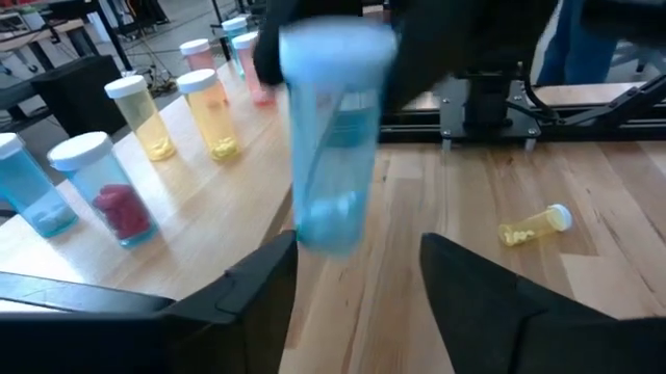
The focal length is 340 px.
Would pushing the white cap at x=81, y=150 away from the blue bottle at x=336, y=48 send it rightward in this image?
No.
Which side of the yellow medicine bottle at x=200, y=84, left or right from the camera's view, is farther from the blue bottle at x=336, y=48 for a hand to reach in?
Left.
Rebuilding this photo as paper cutout layers, should the blue bottle at x=336, y=48 be placed behind the yellow medicine bottle at x=200, y=84?
No.
If the camera's near clipping plane were pushed steadily outward, which of the white cap at x=81, y=150 or the blue bottle at x=336, y=48 would get clipped first?
The blue bottle.
Would shifting the white cap at x=81, y=150 a little to the right in the picture bring it closer to the yellow medicine bottle at x=200, y=84 there?
Yes.
